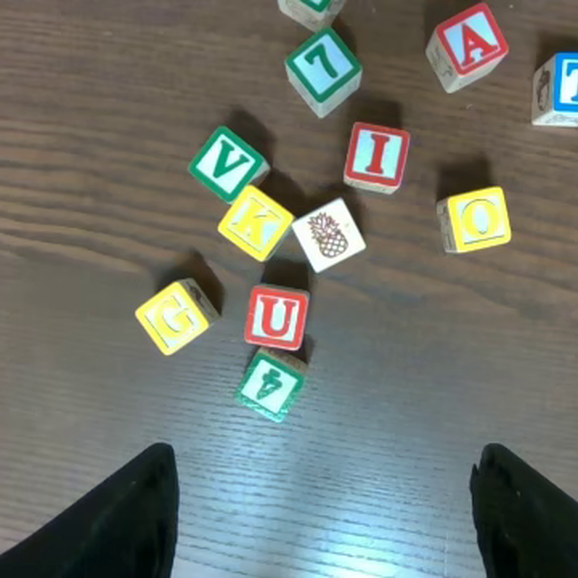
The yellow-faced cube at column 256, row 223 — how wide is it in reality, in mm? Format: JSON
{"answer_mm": 32}

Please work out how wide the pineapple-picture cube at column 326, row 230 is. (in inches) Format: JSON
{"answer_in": 1.2}

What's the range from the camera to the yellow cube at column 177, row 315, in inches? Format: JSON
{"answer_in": 11.0}

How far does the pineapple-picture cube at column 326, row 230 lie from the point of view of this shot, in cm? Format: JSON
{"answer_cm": 27.4}

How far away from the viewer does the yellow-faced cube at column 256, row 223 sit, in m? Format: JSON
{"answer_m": 0.275}

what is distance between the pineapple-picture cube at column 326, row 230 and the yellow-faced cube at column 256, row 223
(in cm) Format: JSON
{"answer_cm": 3.7}

